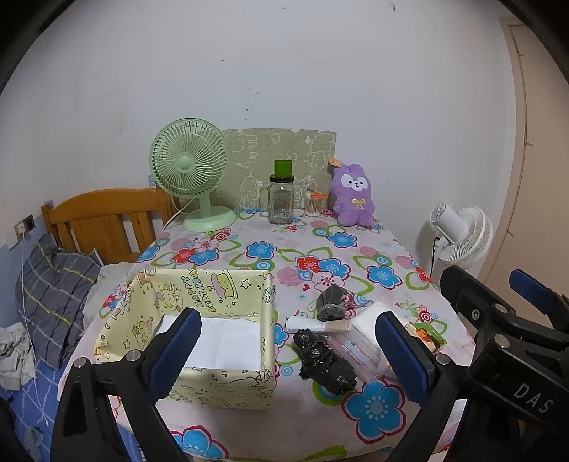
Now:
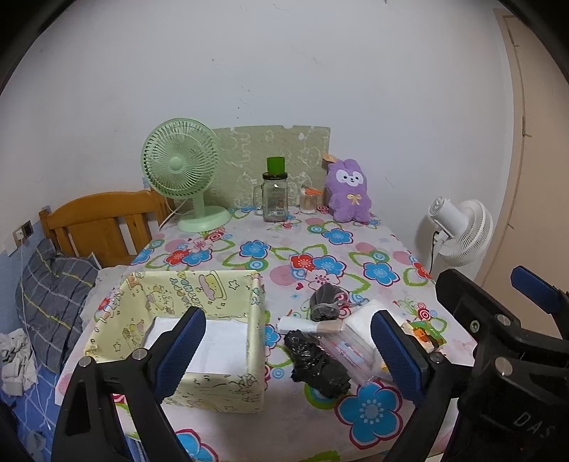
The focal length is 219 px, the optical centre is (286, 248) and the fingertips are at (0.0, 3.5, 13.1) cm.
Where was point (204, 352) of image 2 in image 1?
[213, 351]
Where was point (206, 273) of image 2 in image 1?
[218, 272]
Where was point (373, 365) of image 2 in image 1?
[379, 364]
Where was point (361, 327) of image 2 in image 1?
[366, 327]
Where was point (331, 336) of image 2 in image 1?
[338, 335]
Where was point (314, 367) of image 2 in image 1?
[322, 364]
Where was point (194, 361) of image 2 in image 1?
[199, 361]
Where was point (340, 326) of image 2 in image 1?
[347, 325]
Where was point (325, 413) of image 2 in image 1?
[333, 409]
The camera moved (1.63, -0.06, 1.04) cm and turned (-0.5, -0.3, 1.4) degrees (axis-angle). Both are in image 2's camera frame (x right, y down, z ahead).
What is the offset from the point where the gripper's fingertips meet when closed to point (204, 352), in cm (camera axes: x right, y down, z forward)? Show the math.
Match in image 1: (213, 351)
Lens distortion: too large to triangulate
Depth by eye ≈ 26.0 cm
Right of the camera ≈ -11.3 cm
Down from the camera ≈ 14.3 cm
Offset = (right, down, depth) - fingertips = (-11.3, 14.3, 26.0) - (0.0, 3.5, 13.1) = (-11.3, 10.8, 12.9) cm
Is that point where the fingertips would close? no
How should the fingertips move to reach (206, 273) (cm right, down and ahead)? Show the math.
Match in image 1: (218, 272)
Lens distortion: too large to triangulate
Depth by eye ≈ 27.0 cm
Right of the camera ≈ -10.5 cm
Down from the camera ≈ 3.3 cm
Offset = (right, down, depth) - fingertips = (-10.5, 3.3, 27.0) - (0.0, 3.5, 13.1) = (-10.5, -0.2, 13.9) cm
Is that point where the fingertips would close? no
